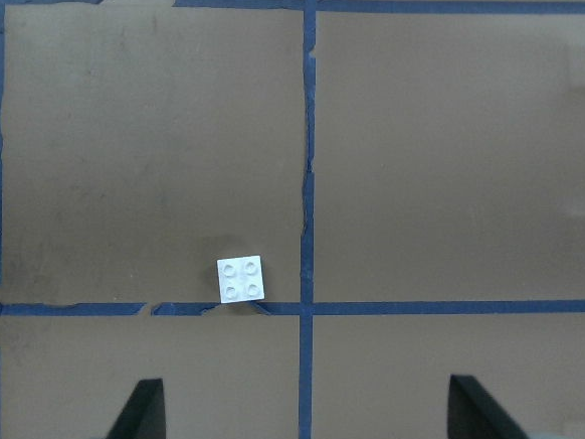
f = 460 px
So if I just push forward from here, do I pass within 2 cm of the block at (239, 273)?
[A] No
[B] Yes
A
